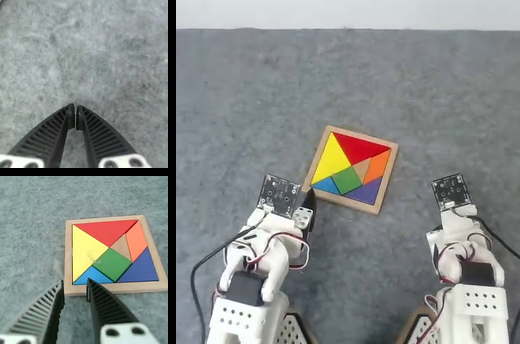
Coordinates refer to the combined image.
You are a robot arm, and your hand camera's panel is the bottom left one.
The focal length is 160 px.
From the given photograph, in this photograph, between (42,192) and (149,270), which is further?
(42,192)

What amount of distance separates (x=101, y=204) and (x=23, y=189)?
16.0 cm

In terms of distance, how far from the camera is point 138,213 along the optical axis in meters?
0.262

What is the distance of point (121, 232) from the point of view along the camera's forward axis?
229 millimetres

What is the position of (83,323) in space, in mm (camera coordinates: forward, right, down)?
(172, 0, 69)

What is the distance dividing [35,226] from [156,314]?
21.1cm

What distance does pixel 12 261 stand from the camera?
0.221 meters

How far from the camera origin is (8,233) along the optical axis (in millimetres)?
251

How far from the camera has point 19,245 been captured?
23.6 centimetres

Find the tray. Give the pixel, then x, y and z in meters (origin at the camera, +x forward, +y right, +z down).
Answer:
[69, 253], at (0.213, -0.020, -0.009)

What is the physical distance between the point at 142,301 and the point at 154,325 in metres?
0.027

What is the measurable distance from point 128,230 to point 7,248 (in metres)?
0.180

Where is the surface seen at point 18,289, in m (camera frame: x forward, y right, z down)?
(0.196, -0.082, 0.037)

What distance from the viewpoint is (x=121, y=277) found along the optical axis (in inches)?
7.47

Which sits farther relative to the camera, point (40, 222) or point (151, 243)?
point (40, 222)

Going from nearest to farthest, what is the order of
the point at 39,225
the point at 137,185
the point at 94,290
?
the point at 94,290 → the point at 39,225 → the point at 137,185

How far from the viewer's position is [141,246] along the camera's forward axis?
214 millimetres
